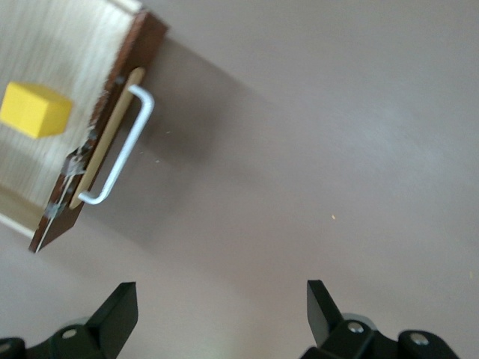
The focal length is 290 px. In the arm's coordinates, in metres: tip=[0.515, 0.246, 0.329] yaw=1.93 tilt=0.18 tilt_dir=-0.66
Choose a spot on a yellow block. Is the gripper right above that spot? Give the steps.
Yellow block: at (35, 110)
Spot straight below the gripper: (263, 174)
Error right in the picture ≈ -0.256 m
Error up in the picture ≈ 0.107 m
Picture right, in the arm's axes = (cos(yaw), sin(yaw)) = (cos(1.93), sin(1.93)) = (-0.352, 0.936)
Picture up, in the arm's axes = (-sin(yaw), cos(yaw)) = (-0.936, -0.352)
Move = error right × picture right + error up × picture up = -0.256 × (-0.352, 0.936) + 0.107 × (-0.936, -0.352) = (-0.010, -0.277) m
New position = tip + move = (0.515, 0.246) + (-0.010, -0.277) = (0.505, -0.031) m
Length of the move = √((-0.010)² + (-0.277)²) = 0.277 m
Lined up (within 0.02 m)? 0.277 ≥ 0.02, so no
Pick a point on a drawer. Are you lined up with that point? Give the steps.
Drawer: at (88, 48)
Spot straight below the gripper: (263, 174)
Error right in the picture ≈ -0.210 m
Error up in the picture ≈ 0.183 m
Picture right, in the arm's axes = (cos(yaw), sin(yaw)) = (cos(1.93), sin(1.93)) = (-0.352, 0.936)
Picture up, in the arm's axes = (-sin(yaw), cos(yaw)) = (-0.936, -0.352)
Move = error right × picture right + error up × picture up = -0.210 × (-0.352, 0.936) + 0.183 × (-0.936, -0.352) = (-0.097, -0.261) m
New position = tip + move = (0.515, 0.246) + (-0.097, -0.261) = (0.418, -0.015) m
Length of the move = √((-0.097)² + (-0.261)²) = 0.278 m
Lined up (within 0.02 m)? 0.278 ≥ 0.02, so no
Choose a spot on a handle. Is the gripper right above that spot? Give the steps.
Handle: at (147, 100)
Spot straight below the gripper: (263, 174)
Error right in the picture ≈ -0.128 m
Error up in the picture ≈ 0.117 m
Picture right, in the arm's axes = (cos(yaw), sin(yaw)) = (cos(1.93), sin(1.93)) = (-0.352, 0.936)
Picture up, in the arm's axes = (-sin(yaw), cos(yaw)) = (-0.936, -0.352)
Move = error right × picture right + error up × picture up = -0.128 × (-0.352, 0.936) + 0.117 × (-0.936, -0.352) = (-0.064, -0.161) m
New position = tip + move = (0.515, 0.246) + (-0.064, -0.161) = (0.451, 0.085) m
Length of the move = √((-0.064)² + (-0.161)²) = 0.173 m
Lined up (within 0.02 m)? 0.173 ≥ 0.02, so no
